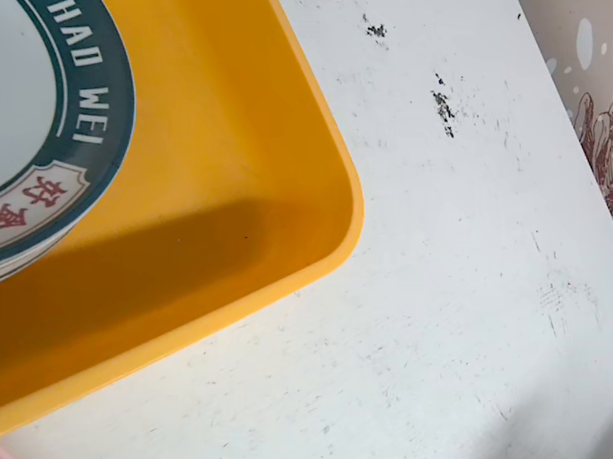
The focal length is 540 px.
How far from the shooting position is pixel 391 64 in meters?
0.493

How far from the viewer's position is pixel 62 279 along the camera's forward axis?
290 mm

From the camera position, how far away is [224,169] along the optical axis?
1.161 ft

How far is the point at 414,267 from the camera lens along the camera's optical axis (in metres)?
0.416

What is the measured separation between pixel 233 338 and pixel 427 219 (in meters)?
0.197

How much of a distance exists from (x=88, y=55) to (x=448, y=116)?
326 mm

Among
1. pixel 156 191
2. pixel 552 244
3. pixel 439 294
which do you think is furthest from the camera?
pixel 552 244

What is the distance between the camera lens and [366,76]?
0.467m

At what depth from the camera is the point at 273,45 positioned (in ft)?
1.083

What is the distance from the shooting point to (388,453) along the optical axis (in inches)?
13.43

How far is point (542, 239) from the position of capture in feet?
1.760

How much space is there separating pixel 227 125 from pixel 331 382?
0.526ft

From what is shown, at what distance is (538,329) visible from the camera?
477mm

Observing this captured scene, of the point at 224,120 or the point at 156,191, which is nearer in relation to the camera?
the point at 156,191

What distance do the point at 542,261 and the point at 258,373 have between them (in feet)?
1.112

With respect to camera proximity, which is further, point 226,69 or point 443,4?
point 443,4

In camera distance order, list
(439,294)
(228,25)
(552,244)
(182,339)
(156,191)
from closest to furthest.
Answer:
(182,339)
(156,191)
(228,25)
(439,294)
(552,244)

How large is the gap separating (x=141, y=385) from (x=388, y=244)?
0.191 meters

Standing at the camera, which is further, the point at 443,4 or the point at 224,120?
the point at 443,4

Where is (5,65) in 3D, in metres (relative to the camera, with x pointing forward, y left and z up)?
(0.273, 0.117, 0.062)

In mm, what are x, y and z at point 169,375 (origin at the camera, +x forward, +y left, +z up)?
(295, 62, -67)

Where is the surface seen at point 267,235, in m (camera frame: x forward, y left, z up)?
(0.344, 0.020, -0.003)

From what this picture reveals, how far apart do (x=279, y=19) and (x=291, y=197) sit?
3.69 inches
